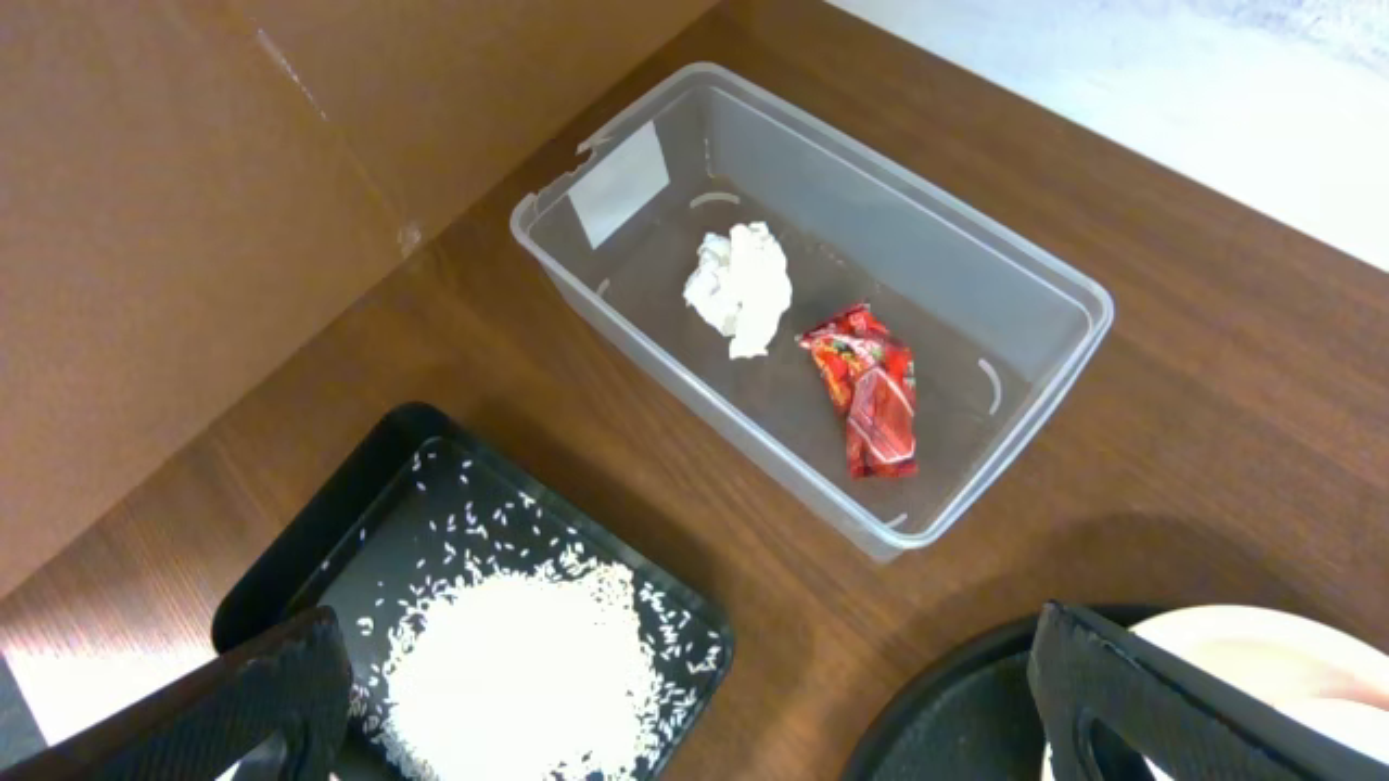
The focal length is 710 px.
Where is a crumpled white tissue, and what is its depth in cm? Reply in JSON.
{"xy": [738, 283], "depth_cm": 47.1}
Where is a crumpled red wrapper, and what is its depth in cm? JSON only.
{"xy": [862, 389], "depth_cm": 44.0}
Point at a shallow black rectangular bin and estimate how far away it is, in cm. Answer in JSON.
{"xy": [304, 575], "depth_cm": 44.8}
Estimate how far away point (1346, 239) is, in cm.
48.1
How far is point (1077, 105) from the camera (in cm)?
55.0
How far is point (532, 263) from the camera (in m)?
0.548
